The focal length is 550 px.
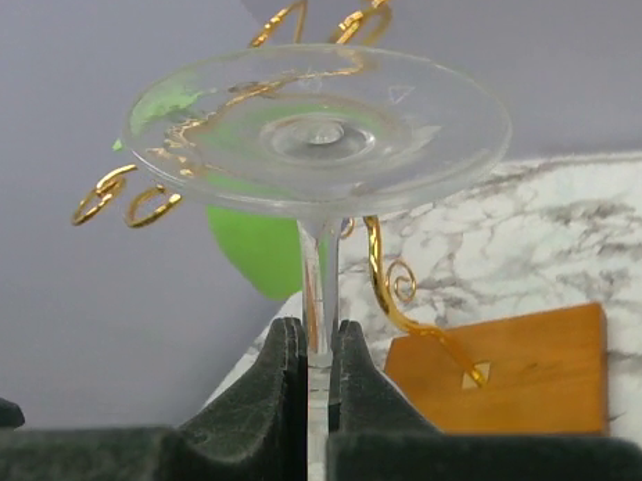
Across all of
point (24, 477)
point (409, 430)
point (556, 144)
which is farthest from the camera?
point (556, 144)

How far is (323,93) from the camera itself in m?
0.109

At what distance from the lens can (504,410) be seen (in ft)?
1.392

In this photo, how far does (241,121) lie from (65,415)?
28.46 inches

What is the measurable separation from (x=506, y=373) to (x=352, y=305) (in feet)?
0.911

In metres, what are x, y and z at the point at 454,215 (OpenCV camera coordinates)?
(0.173, -0.032, 0.702)

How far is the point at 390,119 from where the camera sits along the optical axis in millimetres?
104

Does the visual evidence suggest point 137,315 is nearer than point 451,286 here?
No

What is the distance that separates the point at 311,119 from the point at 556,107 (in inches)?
23.02

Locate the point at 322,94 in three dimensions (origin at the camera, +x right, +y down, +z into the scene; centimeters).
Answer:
(0.0, -2.9, 10.9)

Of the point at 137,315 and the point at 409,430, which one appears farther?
the point at 137,315

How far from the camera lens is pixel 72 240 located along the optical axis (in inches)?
27.68

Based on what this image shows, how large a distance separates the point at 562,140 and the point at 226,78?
0.617 m

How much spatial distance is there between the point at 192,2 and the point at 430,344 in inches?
22.65

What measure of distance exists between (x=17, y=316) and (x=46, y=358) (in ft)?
0.208

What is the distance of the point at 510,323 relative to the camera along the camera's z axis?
1.588 ft

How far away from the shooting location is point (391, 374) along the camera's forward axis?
1.755 ft

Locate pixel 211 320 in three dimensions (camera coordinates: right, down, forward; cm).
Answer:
(-16.1, 11.9, 80.8)

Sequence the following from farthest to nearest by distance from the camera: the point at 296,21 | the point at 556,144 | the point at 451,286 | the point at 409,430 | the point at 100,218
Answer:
the point at 296,21 → the point at 100,218 → the point at 556,144 → the point at 451,286 → the point at 409,430

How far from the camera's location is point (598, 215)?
21.35 inches

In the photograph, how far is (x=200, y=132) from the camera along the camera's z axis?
10.2 cm

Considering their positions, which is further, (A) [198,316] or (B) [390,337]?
(A) [198,316]

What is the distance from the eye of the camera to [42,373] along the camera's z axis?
68.9cm
